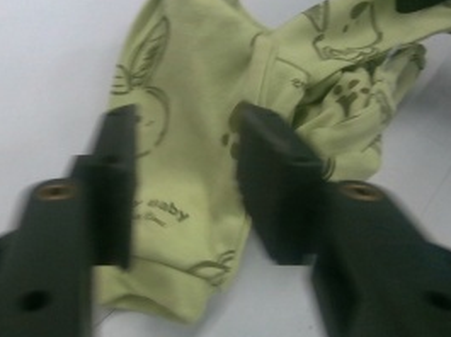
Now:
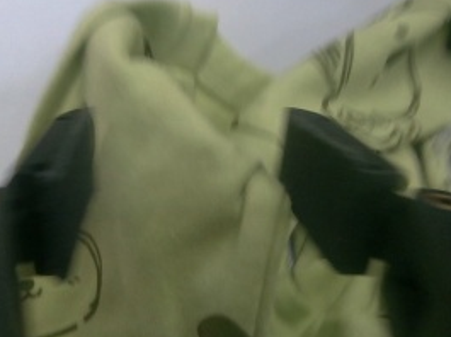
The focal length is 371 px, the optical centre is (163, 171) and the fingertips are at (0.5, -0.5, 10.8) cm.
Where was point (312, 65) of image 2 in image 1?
[302, 18]
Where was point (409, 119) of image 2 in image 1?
[370, 48]
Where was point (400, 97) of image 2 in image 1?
[365, 40]
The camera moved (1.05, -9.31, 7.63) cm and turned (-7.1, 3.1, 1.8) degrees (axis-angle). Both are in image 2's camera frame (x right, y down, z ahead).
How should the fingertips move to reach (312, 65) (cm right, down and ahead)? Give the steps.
Same point in image 1: (302, 18)
Lens distortion: small
Corrected for the turn = (302, 18) rotated by (7.1, -3.1, -1.8) degrees = (282, -40)
Shift in y = -40 − 65 = -105 px
Pixels from centre = -40 − 171 = -211 px
Depth = (focal length × move down − pixels from centre × move ahead) ÷ shift = (371 × (-9.31) − (-211) × 7.63) ÷ (-105) = (-3454.01 − (-1609.93)) ÷ (-105) = -1844.08 ÷ (-105) = 17.6 cm
Right of the camera = (x − centre x) × depth ÷ focal length = (312 − 163) × 17.6 ÷ 371 = 7.1 cm
Down from the camera = (y − centre y) × depth ÷ focal length = (65 − 171) × 17.6 ÷ 371 = -5.0 cm
Offset = (right, down, depth) − fingertips = (7.1, -5.0, 17.6) − (0.5, -0.5, 10.8) = (6.6, -4.5, 6.8) cm
Is that point where the fingertips would close? no
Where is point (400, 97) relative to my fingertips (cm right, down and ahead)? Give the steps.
Same point in image 1: (365, 40)
Lens distortion: small
Corrected for the turn = (365, 40) rotated by (7.1, -3.1, -1.8) degrees = (345, -16)
Shift in y = -16 − 97 = -113 px
Pixels from centre = -16 − 171 = -187 px
Depth = (focal length × move down − pixels from centre × move ahead) ÷ shift = (371 × (-9.31) − (-187) × 7.63) ÷ (-113) = (-3454.01 − (-1426.81)) ÷ (-113) = -2027.2 ÷ (-113) = 17.9 cm
Right of the camera ≈ 11.6 cm
Down from the camera ≈ -3.6 cm
Offset = (right, down, depth) − fingertips = (11.6, -3.6, 17.9) − (0.5, -0.5, 10.8) = (11.1, -3.1, 7.1) cm
Is that point where the fingertips would close? no
